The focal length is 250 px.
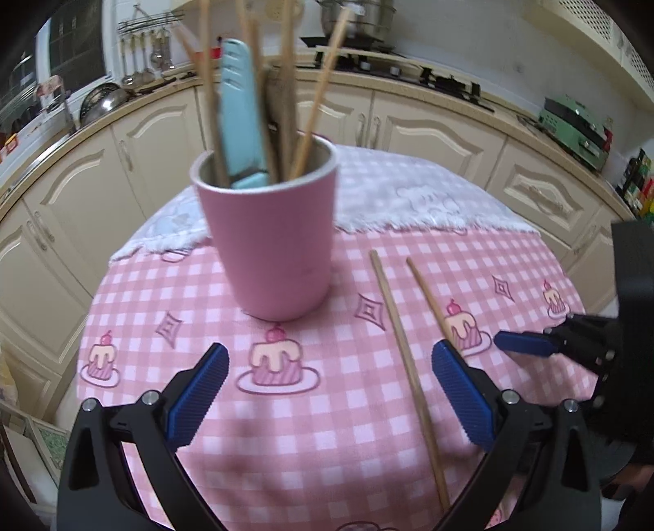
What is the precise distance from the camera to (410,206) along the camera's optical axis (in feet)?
0.894

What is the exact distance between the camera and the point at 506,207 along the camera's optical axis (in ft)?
0.996

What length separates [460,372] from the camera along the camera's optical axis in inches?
3.25

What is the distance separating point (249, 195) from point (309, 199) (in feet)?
0.090

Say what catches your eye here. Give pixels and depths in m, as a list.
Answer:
- pink checked tablecloth (327, 408): 0.143 m
- pink cup (271, 241): 0.119 m
- light blue utensil (239, 119): 0.120 m
- white towel (408, 200): 0.279 m

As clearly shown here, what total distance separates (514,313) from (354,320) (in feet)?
0.524

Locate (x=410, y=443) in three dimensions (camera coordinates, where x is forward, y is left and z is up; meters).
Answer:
(0.128, -0.052, -0.109)

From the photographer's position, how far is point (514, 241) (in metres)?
0.259

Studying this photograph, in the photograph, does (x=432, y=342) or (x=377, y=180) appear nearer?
(x=432, y=342)

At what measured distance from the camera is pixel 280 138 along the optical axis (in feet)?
0.452

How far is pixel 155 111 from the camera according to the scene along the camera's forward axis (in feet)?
2.218

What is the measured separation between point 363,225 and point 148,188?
105.8 centimetres

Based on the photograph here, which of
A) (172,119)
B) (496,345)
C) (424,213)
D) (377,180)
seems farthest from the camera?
(172,119)

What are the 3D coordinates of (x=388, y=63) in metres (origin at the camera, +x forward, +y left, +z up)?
(0.584, -0.189, 0.680)

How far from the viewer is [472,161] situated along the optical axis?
0.602 m

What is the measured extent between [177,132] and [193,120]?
10.1cm

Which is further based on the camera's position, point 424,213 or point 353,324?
point 424,213

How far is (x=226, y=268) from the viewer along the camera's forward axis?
15.1 cm
